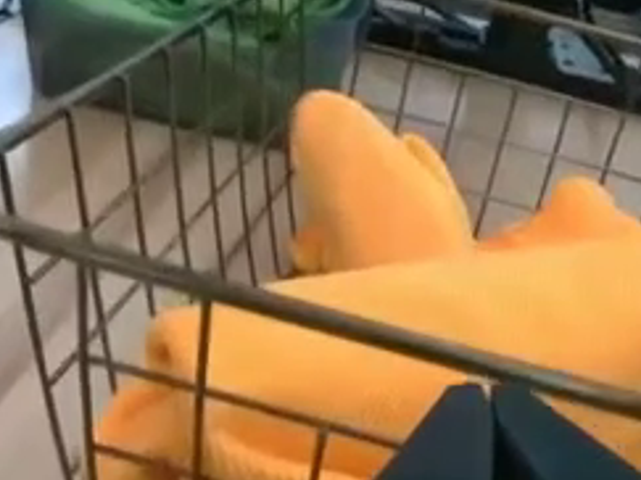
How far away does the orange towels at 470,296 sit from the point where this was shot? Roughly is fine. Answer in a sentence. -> I'd estimate 9 in.
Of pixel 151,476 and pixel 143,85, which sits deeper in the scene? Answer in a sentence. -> The more distant is pixel 143,85.
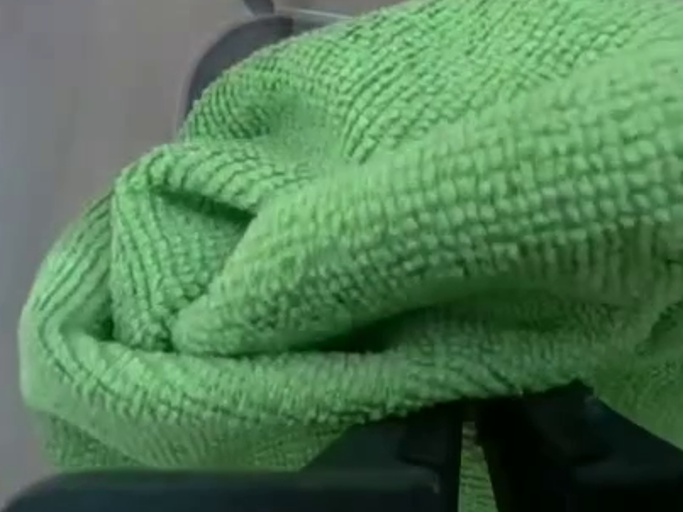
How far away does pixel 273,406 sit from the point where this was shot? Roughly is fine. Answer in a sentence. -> I'd estimate 3 in.
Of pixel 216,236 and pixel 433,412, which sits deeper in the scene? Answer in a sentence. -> The more distant is pixel 216,236.
